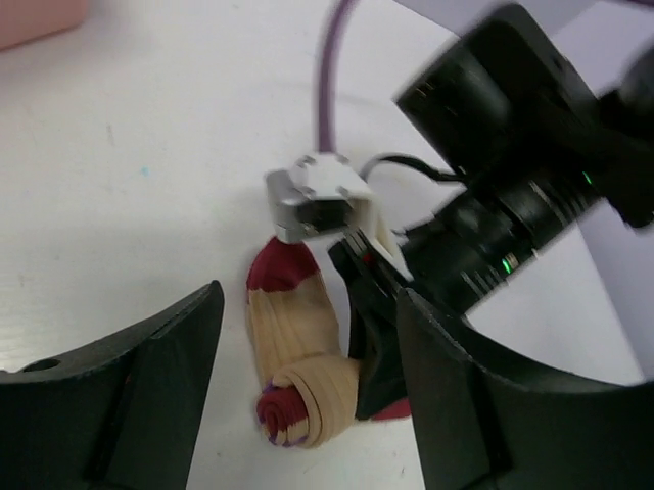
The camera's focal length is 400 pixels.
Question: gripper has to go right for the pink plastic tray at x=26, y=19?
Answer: no

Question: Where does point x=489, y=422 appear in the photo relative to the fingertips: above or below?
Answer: below

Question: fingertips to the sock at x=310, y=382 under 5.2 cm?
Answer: no

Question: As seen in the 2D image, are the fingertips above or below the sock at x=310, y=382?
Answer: above

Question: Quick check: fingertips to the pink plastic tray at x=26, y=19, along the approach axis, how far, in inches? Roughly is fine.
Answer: 7 in

